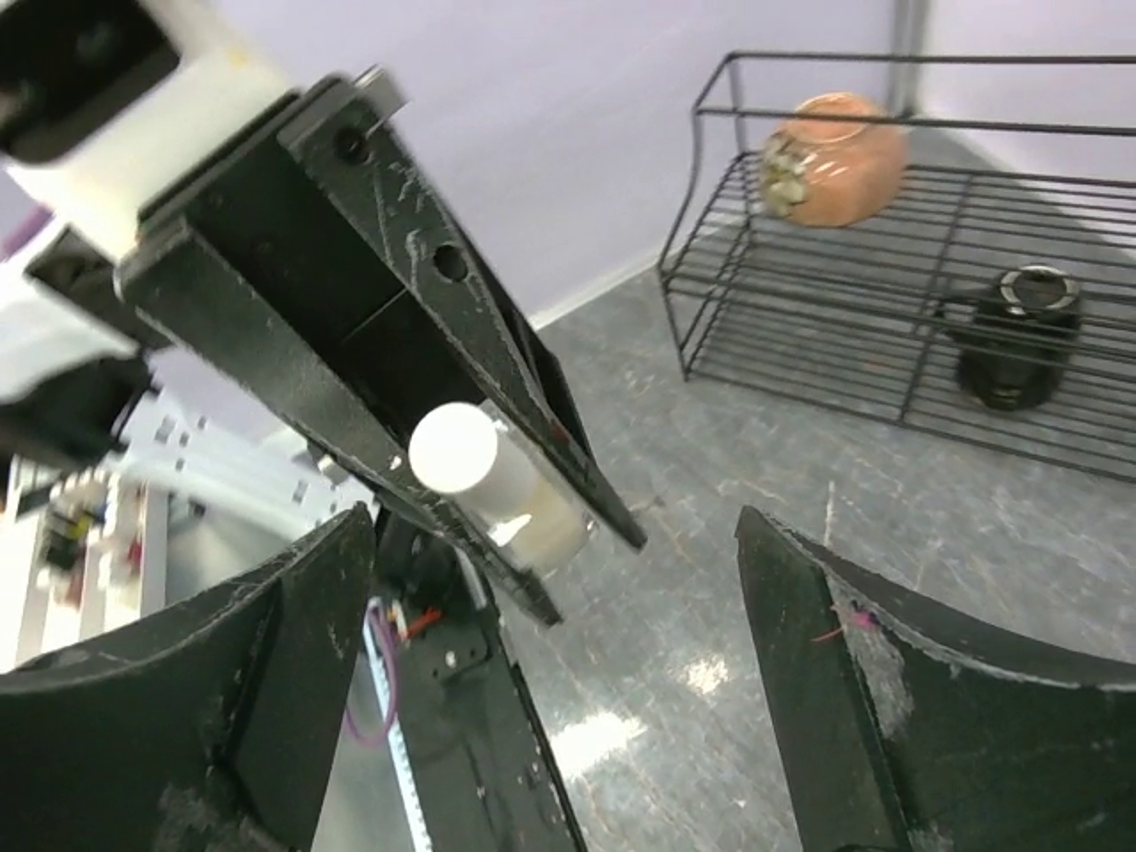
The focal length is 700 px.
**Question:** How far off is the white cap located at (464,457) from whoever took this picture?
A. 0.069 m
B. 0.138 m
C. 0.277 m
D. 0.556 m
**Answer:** B

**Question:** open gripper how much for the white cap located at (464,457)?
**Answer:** 0.016 m.

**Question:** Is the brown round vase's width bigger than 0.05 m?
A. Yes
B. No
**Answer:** A

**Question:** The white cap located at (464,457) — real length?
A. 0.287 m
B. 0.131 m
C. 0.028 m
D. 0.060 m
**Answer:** C

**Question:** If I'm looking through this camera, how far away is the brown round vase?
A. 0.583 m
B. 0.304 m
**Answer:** A

